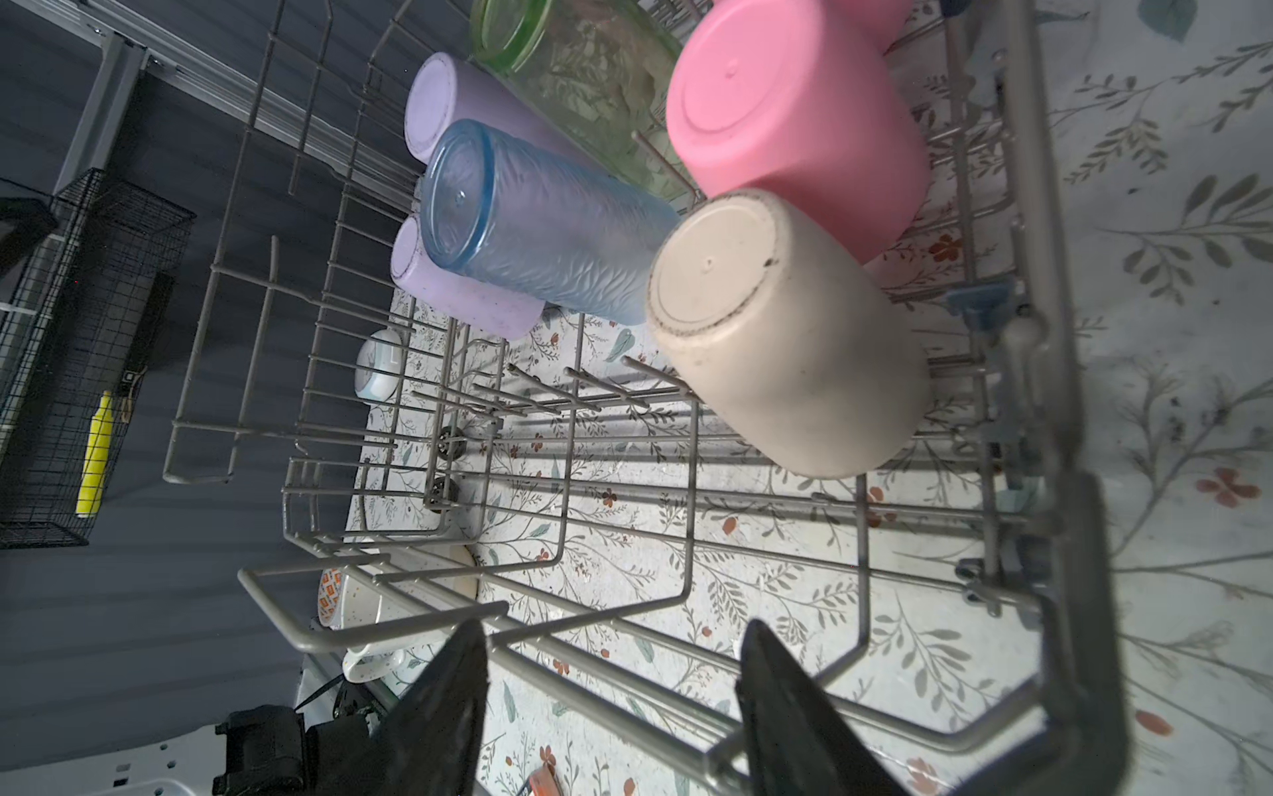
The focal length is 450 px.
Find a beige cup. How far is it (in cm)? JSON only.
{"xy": [776, 324], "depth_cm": 12.2}
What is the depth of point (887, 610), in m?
0.21
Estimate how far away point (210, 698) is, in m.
0.63
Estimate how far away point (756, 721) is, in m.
0.08
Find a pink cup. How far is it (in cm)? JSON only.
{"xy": [789, 117], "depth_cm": 13.6}
